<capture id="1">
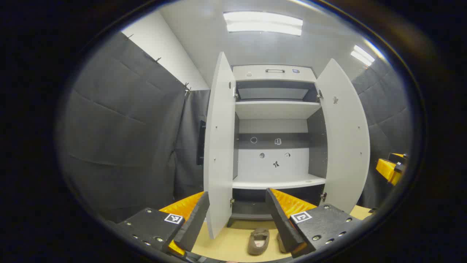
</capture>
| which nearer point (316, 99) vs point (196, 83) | Point (316, 99) |
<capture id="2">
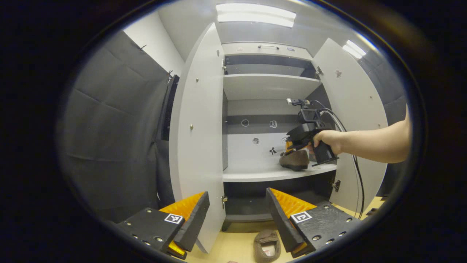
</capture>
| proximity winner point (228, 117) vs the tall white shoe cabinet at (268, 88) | The tall white shoe cabinet at (268, 88) |
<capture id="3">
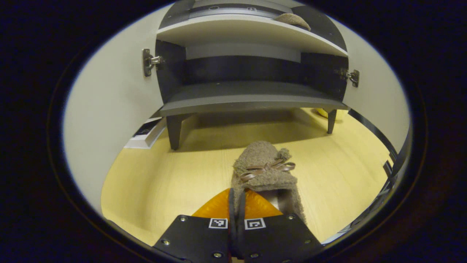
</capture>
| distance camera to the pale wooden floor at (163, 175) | 20.7 centimeters |
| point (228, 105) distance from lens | 20.1 centimeters |
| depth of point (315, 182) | 17.5 centimeters |
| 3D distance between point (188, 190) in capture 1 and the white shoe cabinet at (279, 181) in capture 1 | 97.5 centimeters |
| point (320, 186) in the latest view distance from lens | 16.3 centimeters |
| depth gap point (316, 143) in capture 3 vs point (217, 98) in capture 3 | 4.8 centimeters |
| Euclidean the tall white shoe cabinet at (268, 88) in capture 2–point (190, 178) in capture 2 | 58.0 centimeters |
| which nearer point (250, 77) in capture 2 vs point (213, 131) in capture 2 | Point (213, 131) in capture 2 |
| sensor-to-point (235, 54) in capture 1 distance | 189.1 centimeters |
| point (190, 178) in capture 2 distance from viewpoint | 16.6 centimeters |
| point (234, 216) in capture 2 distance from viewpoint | 36.8 centimeters |
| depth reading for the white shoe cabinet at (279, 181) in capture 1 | 54.0 centimeters |
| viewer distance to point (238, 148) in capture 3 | 27.3 centimeters |
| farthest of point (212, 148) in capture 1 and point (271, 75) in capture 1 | Point (271, 75) in capture 1 |
